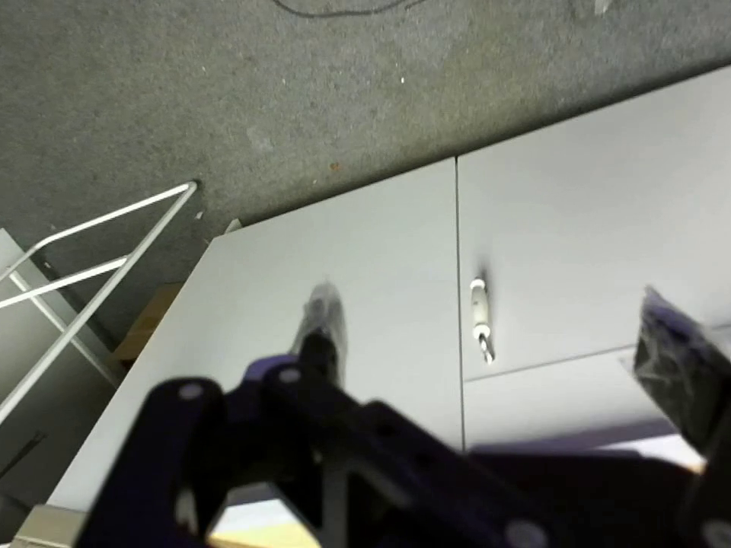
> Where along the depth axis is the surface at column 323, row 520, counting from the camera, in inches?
That's 4.0 in.
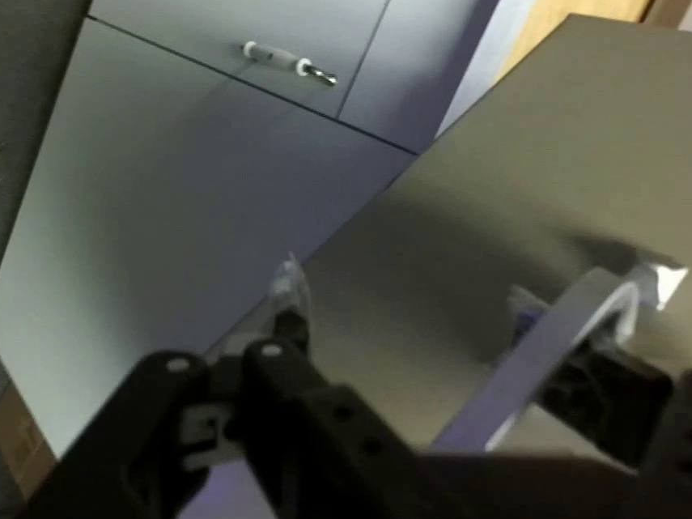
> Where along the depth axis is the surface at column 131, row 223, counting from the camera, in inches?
That's 29.7 in.
